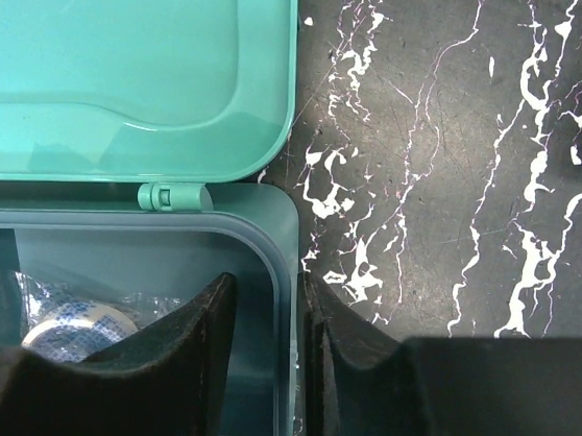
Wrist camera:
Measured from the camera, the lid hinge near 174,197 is 11.9cm away.
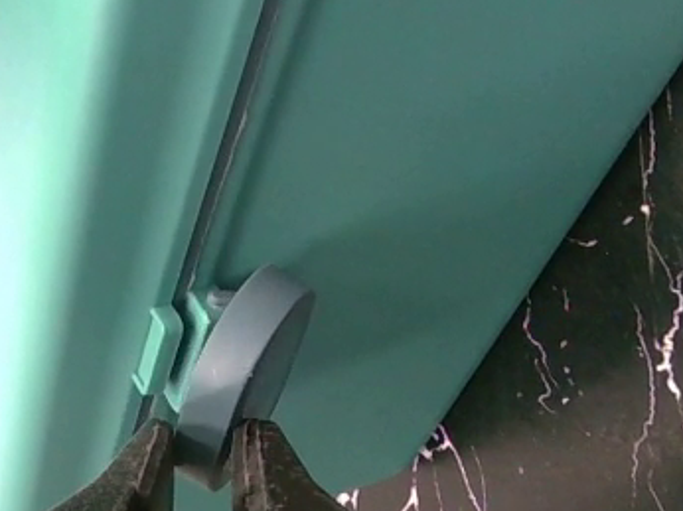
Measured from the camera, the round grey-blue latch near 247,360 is 14.1cm away.
